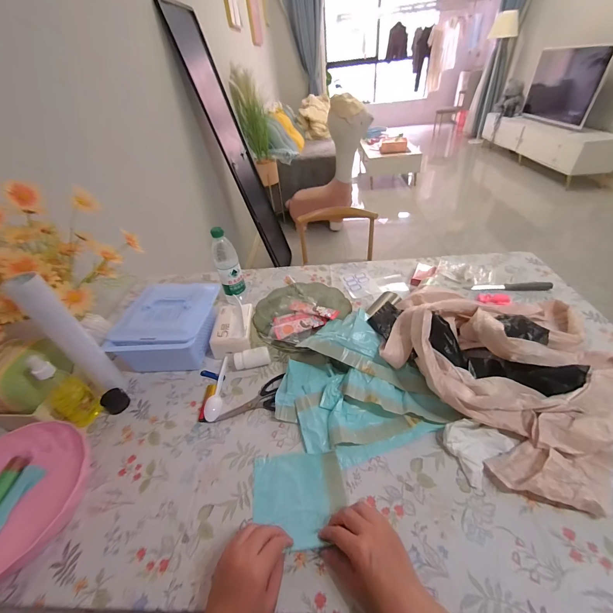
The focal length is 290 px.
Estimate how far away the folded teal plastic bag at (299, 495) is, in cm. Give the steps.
Edges: (299, 452), (299, 550)
Actual size parallel to the image plane ≈ 15.4 cm
Size in pixels = 550 - 452 = 98 px
Distance = focal length · actual size / size in pixels = 290 · 15.4 / 98 = 45.6 cm
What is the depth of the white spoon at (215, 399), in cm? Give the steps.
Edges: (225, 356), (213, 422)
Actual size parallel to the image plane ≈ 14.4 cm
Size in pixels = √((225 - 213)² + (422 - 356)²) = 67 px
Distance = focal length · actual size / size in pixels = 290 · 14.4 / 67 = 62.3 cm
